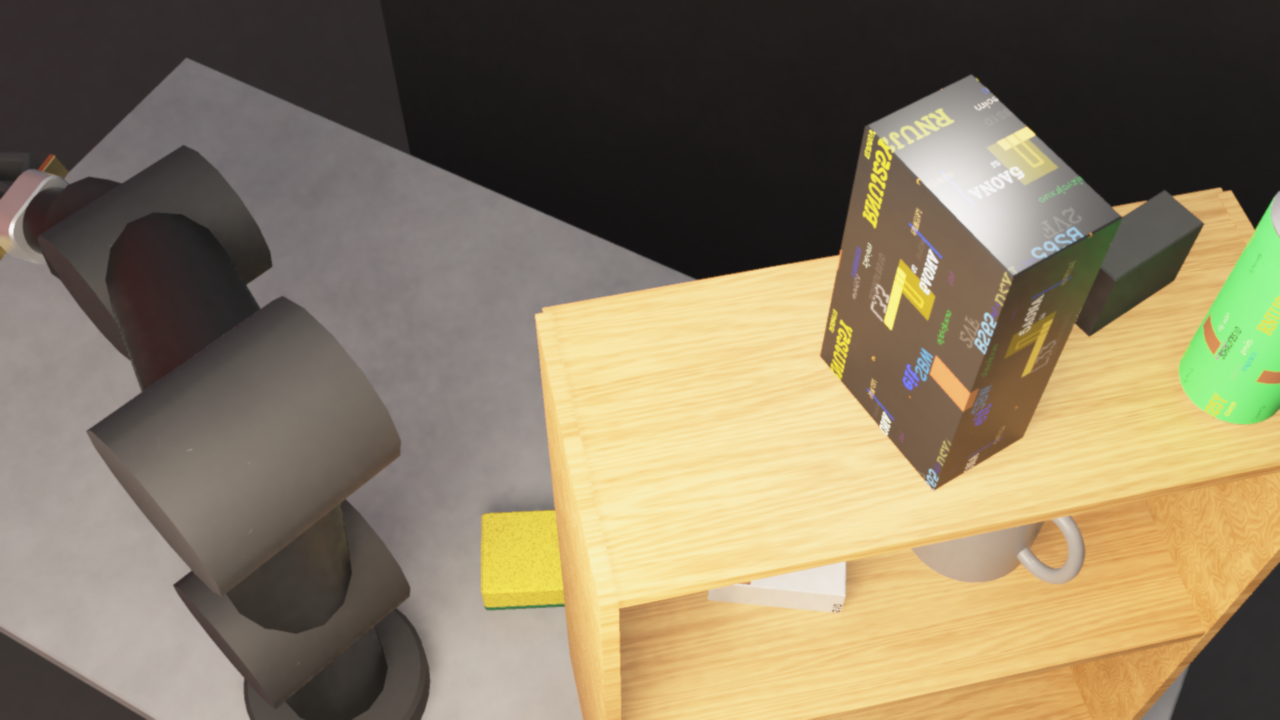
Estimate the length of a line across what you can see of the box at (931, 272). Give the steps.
Physical size ≈ 10.9 cm
Edge pixels: (844, 233), (1069, 335)
Size in pixels = sqrt((1069 - 844)^2 + (335 - 233)^2) = 247 px
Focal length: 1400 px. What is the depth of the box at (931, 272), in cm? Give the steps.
Distance = focal length * physical size / size in pixels = 1400 * 10.9 / 247 = 61.8 cm
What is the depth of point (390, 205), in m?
1.40
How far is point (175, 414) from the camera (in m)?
0.68
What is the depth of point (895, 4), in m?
1.41
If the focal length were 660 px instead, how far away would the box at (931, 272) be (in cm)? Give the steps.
Distance = focal length * physical size / size in pixels = 660 * 10.9 / 247 = 29.1 cm
